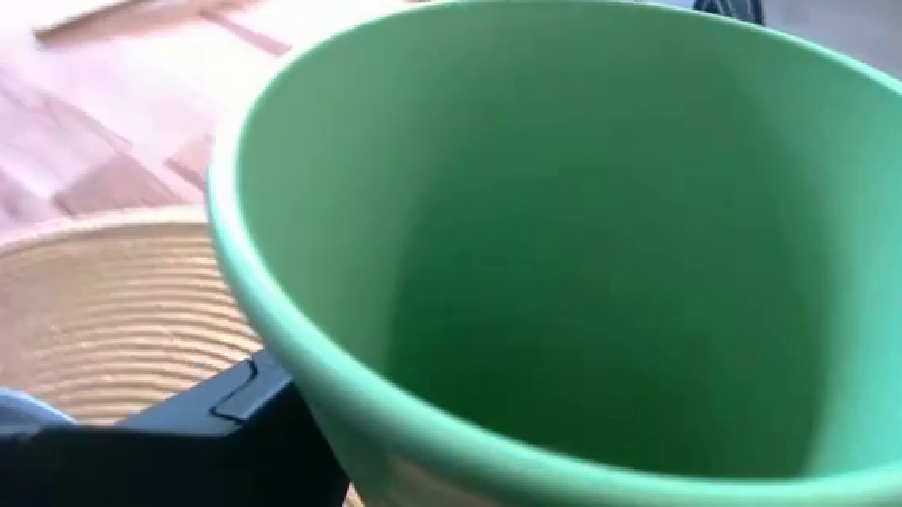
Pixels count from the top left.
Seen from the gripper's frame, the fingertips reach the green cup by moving 0.4 inches right, 0.6 inches up and 0.2 inches forward.
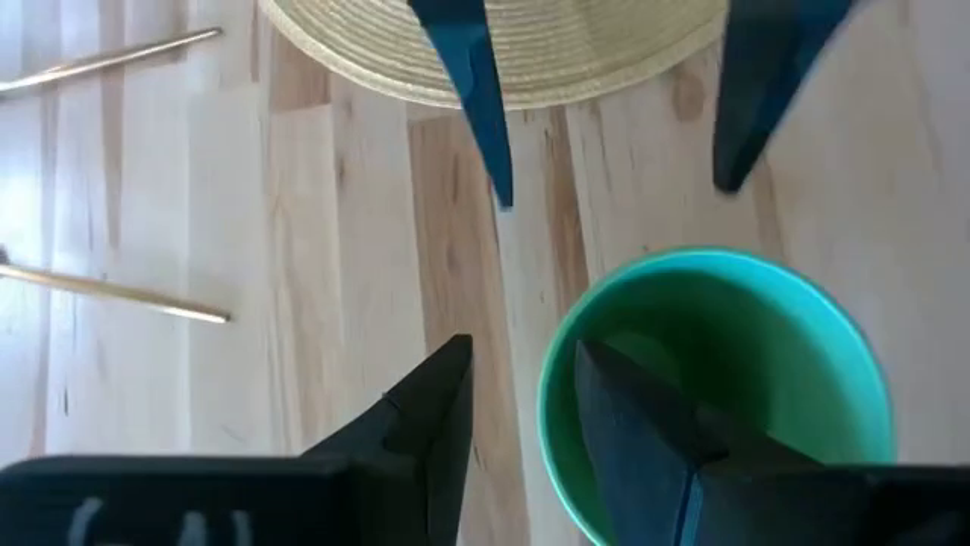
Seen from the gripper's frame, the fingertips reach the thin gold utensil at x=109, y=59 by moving 9.9 inches left, 3.2 inches up and 9.4 inches forward.
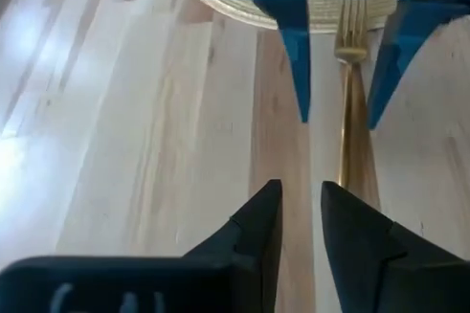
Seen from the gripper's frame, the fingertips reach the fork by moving 2.0 inches right, 1.8 inches up and 7.2 inches forward.
